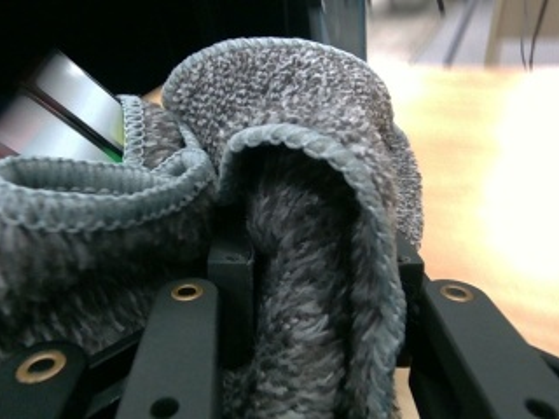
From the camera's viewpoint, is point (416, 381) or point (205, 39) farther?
point (205, 39)

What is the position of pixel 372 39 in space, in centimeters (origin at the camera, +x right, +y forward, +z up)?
(61.5, 251.2, 112.3)

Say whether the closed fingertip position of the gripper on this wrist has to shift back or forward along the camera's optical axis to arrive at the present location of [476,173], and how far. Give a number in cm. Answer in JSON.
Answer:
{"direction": "forward", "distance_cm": 19.4}

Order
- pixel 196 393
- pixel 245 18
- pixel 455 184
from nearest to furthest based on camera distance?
pixel 196 393, pixel 455 184, pixel 245 18

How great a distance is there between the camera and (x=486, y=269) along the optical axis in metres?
0.23

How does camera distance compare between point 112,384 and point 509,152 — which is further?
point 509,152

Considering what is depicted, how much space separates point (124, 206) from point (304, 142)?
0.04 m

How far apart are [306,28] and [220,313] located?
1.49 meters

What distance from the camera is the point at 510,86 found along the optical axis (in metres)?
0.41

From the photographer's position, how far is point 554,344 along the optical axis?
0.19 meters

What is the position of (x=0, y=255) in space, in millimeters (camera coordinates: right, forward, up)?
(-48, 64, -8)

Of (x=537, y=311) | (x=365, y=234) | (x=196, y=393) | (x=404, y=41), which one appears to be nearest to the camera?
(x=196, y=393)

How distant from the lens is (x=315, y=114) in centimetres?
8.4

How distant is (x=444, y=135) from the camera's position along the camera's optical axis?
35.7 cm

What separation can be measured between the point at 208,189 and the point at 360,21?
194.4 centimetres

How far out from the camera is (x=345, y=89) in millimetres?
91

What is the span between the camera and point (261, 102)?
8.9 cm

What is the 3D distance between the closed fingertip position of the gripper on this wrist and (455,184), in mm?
231

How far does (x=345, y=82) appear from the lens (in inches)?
3.62

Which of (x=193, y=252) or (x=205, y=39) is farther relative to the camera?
(x=205, y=39)

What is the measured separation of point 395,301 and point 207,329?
3.3 centimetres

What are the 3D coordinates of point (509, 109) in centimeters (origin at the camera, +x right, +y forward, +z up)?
(22.4, 37.5, 9.8)

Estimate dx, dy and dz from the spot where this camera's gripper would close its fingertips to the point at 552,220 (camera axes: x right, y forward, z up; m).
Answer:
(0.176, 0.143, -0.001)

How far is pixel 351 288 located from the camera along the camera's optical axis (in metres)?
0.07

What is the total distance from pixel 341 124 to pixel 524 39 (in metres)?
1.58

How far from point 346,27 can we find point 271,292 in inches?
76.22

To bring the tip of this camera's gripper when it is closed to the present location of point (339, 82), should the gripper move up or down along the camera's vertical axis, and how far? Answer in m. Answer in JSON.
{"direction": "up", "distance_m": 0.037}
